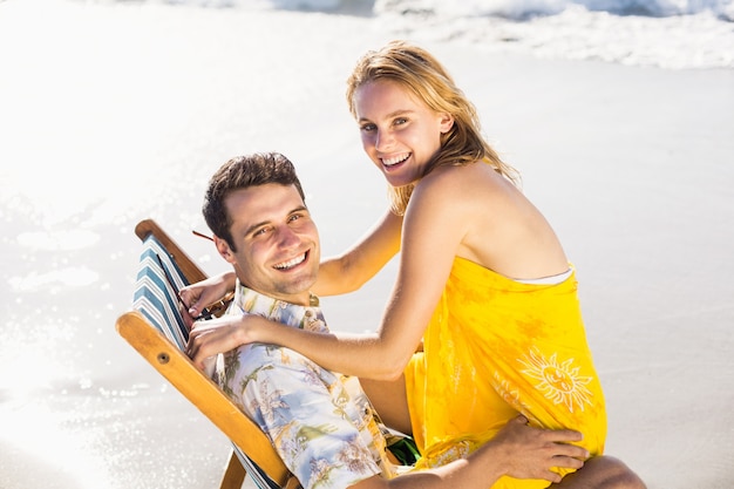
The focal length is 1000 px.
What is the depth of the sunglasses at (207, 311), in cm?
331.7
